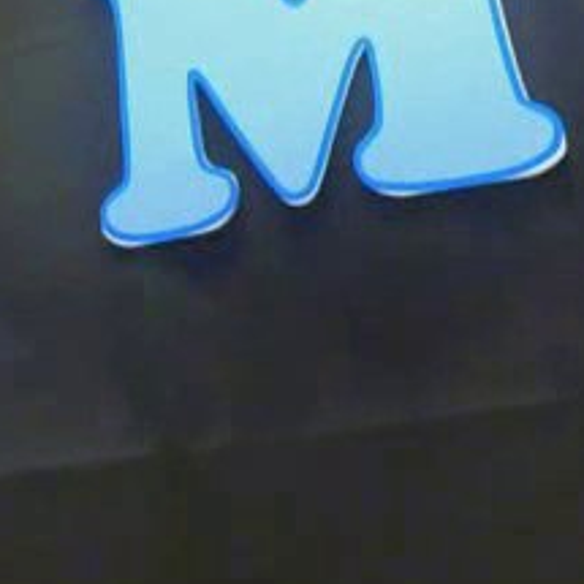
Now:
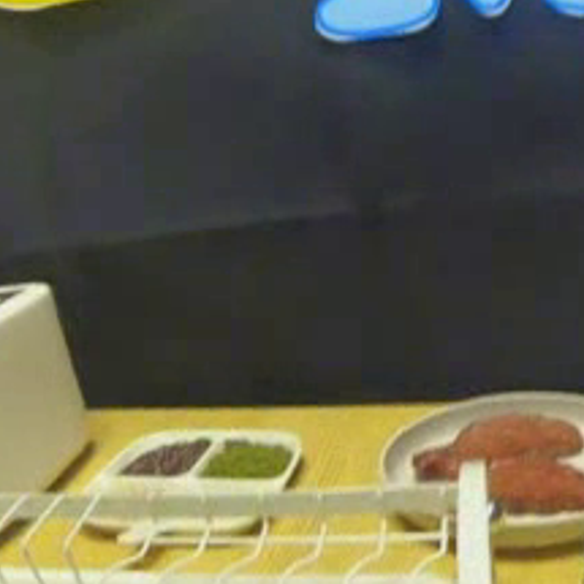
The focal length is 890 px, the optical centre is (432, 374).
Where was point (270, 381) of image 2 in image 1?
out of view
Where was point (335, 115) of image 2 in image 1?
[131, 335]
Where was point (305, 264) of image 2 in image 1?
[106, 509]
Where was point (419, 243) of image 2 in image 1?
[231, 482]
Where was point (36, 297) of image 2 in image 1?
out of view
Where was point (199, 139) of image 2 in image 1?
out of view
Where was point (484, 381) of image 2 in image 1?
out of view
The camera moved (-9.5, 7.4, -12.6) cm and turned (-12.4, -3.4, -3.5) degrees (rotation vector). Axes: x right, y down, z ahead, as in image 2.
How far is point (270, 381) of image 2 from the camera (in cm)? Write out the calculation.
In image 1: out of view, so can't triangulate
Estimated depth ≈ 81.3 cm
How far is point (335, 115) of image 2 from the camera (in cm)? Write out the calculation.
In image 1: (131, 335)
Lens distortion: too large to triangulate
Estimated depth ≈ 71.8 cm
